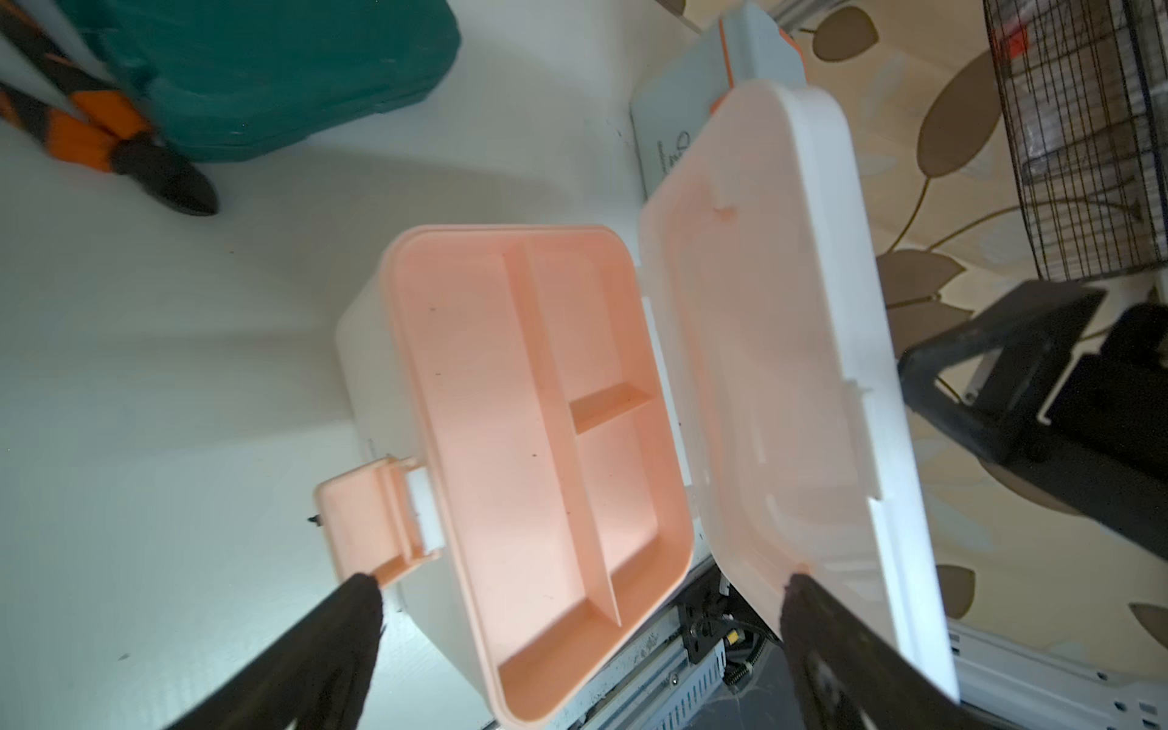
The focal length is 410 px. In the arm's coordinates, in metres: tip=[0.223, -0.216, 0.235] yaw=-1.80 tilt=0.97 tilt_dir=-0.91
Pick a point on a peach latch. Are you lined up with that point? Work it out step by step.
Peach latch: pixel (373, 512)
Spot straight below the gripper: (416, 538)
Gap right in the picture ≈ -0.014 m
Gap up in the picture ≈ 0.009 m
Picture right, in the arm's axes = (cos(yaw), sin(yaw)) = (cos(-1.80), sin(-1.80)) = (-0.227, -0.974)
Picture up, in the arm's axes = (-sin(yaw), cos(yaw)) = (0.974, -0.227)
Move = gap right × picture right + gap up × picture up = -0.014 × (-0.227, -0.974) + 0.009 × (0.974, -0.227) = (0.012, 0.012) m
New position = tip + move = (0.223, -0.216) + (0.012, 0.012) = (0.235, -0.204) m
Length of the move = √(0.012² + 0.012²) = 0.017 m
Lined up (within 0.02 m)? 0.017 < 0.02, so yes
